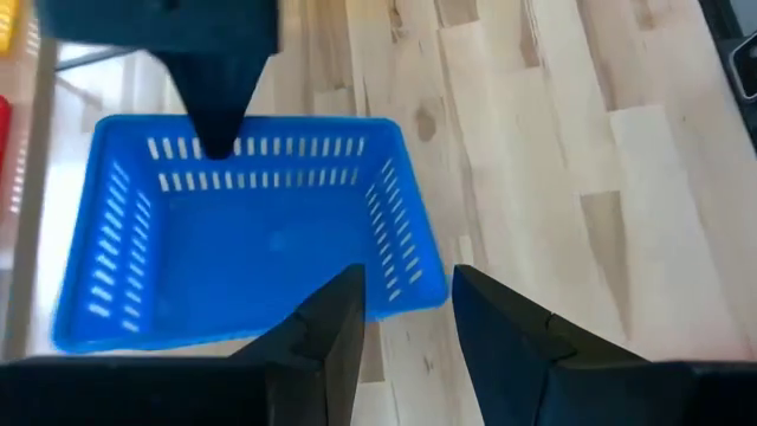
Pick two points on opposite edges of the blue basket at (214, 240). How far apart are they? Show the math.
Actual size ~ 16.0 cm
Opposite edges: (73, 235), (427, 219)
Apparent size = sqrt((427 - 73)**2 + (235 - 219)**2) = 354 px
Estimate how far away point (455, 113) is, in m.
0.362
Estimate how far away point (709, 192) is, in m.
0.302
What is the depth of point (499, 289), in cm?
8.8
